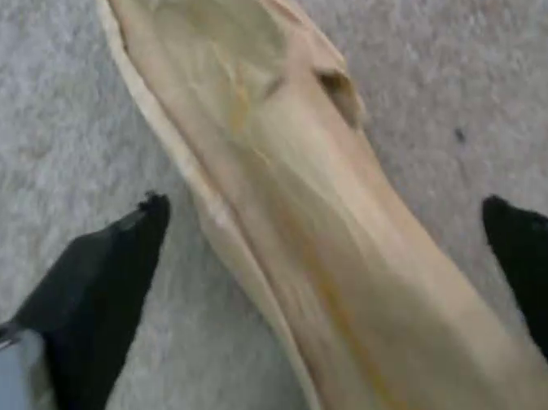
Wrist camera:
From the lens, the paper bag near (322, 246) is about 4.3 inches away.
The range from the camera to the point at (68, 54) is 7.1 inches.
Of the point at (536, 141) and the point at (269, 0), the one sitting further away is the point at (536, 141).
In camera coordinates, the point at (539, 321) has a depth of 3.8 inches.
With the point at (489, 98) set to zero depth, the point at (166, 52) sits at -1.2 inches.
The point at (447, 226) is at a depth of 5.9 inches.
